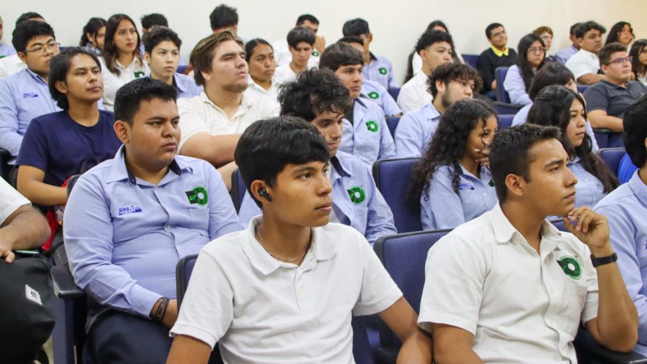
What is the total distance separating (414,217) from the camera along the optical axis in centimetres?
253

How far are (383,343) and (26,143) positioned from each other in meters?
1.78

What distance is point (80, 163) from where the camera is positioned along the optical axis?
275 centimetres

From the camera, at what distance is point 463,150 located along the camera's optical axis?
2535 millimetres

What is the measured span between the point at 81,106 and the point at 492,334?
2018 millimetres

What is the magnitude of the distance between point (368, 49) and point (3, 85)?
10.6ft

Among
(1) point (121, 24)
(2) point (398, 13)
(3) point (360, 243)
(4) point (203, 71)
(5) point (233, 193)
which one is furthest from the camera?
(2) point (398, 13)

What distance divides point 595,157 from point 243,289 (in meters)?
1.90

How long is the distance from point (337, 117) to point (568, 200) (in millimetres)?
908

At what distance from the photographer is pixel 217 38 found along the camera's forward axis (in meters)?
3.27

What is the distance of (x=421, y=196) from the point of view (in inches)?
97.0

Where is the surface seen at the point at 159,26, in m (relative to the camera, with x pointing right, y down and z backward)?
(-1.02, -0.96, -4.17)

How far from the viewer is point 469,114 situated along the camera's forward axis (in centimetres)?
253

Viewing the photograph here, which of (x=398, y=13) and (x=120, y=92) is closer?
(x=120, y=92)

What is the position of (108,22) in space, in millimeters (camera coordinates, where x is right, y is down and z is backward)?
(-1428, -1054, -4477)

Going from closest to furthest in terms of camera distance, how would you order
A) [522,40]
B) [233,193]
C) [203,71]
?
[233,193], [203,71], [522,40]

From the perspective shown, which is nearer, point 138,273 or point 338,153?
point 138,273

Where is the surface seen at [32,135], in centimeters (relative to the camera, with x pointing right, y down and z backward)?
(-116, -19, -270)

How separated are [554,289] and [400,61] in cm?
562

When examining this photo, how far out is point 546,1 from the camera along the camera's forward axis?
316 inches

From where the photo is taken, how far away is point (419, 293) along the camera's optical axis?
1763 mm

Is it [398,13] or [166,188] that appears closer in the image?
[166,188]

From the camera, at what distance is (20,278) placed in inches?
56.4
